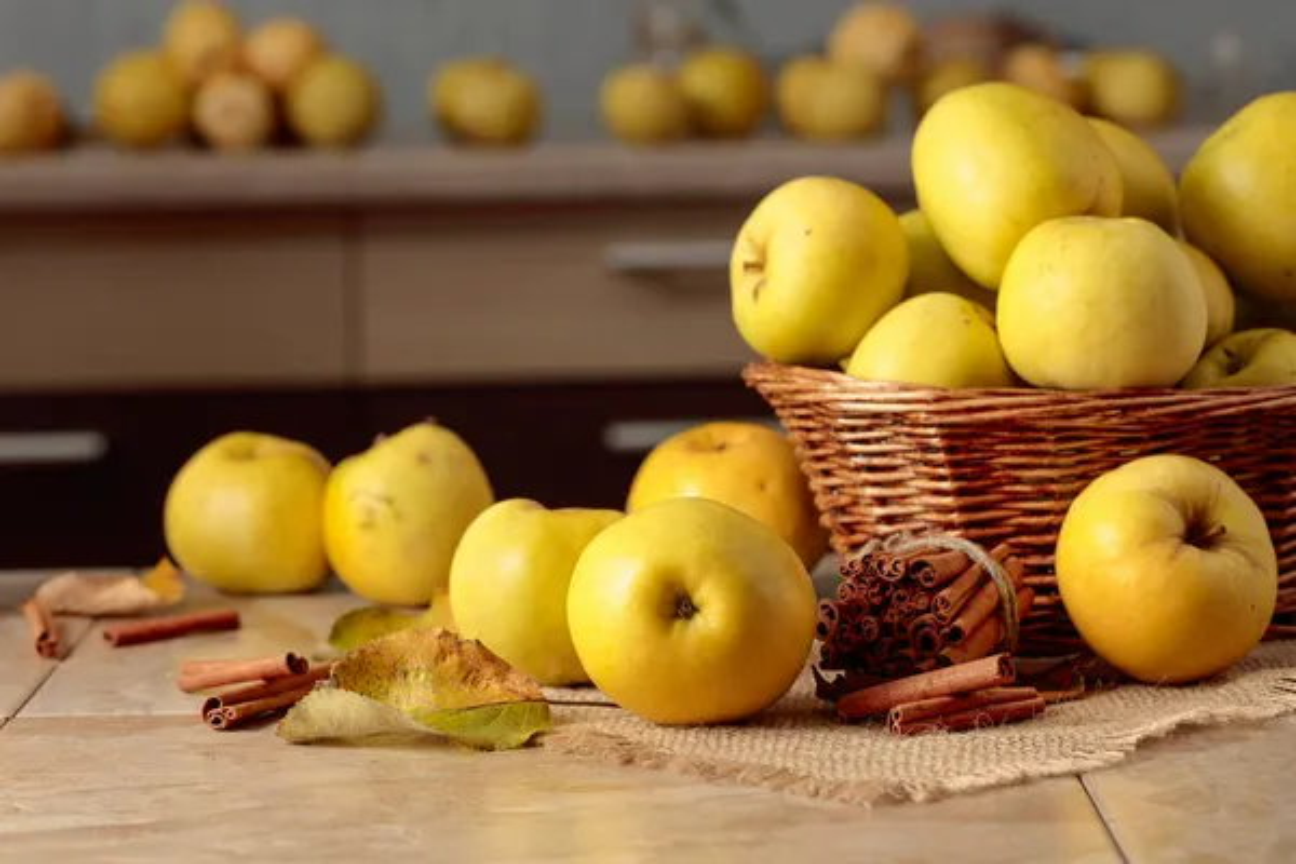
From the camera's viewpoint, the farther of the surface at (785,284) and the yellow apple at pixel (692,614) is the surface at (785,284).
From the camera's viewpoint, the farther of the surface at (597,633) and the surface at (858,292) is the surface at (858,292).
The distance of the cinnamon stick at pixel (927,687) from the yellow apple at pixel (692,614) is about 83 mm.
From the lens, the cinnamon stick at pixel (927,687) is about 1003 mm away.
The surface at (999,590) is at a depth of 1051 mm.
